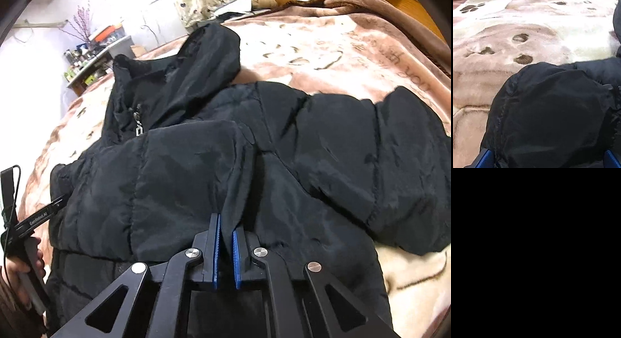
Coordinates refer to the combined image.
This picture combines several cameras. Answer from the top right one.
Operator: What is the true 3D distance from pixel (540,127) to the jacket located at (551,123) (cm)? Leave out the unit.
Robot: 0.8
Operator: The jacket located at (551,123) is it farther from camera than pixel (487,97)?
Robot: No
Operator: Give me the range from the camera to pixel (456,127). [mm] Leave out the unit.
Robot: 173
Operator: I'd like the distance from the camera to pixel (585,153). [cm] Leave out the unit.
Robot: 9.0
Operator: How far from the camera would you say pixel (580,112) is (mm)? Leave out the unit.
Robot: 96
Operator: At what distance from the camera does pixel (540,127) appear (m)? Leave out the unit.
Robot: 0.096
